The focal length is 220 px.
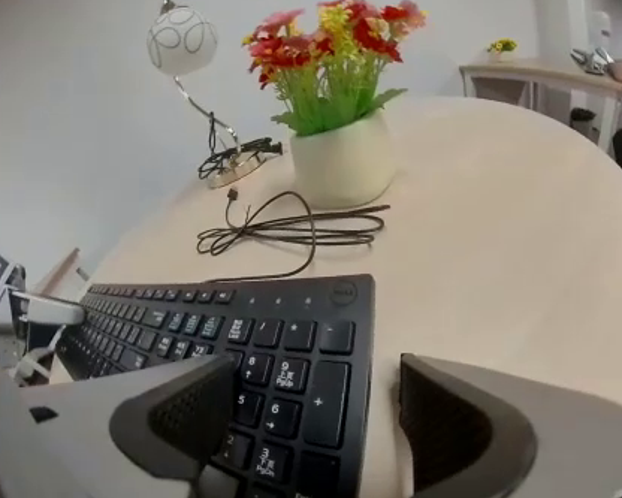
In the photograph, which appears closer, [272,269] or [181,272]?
[272,269]

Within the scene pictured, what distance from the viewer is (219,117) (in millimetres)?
995

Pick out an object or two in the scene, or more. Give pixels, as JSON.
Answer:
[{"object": "keyboard", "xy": [222, 304]}]

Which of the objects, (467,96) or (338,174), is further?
(467,96)

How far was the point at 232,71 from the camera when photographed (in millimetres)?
882

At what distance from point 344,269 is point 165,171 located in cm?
129.5

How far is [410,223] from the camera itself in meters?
0.172

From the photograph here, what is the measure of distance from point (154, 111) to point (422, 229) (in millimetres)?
1302

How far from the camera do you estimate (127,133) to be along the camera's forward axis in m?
0.892

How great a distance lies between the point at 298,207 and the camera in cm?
27.0

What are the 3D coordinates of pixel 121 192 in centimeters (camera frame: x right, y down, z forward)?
(-108.1, -31.3, 104.8)

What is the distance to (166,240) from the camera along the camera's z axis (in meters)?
0.360

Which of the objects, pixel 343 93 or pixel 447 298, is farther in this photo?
pixel 343 93

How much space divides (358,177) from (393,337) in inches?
6.11

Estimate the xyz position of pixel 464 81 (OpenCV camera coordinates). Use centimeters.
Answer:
(107.1, -116.2, 115.6)

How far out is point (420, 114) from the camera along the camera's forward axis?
40.9 centimetres

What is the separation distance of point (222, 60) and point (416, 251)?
123.7 cm

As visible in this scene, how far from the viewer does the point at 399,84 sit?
1112 mm
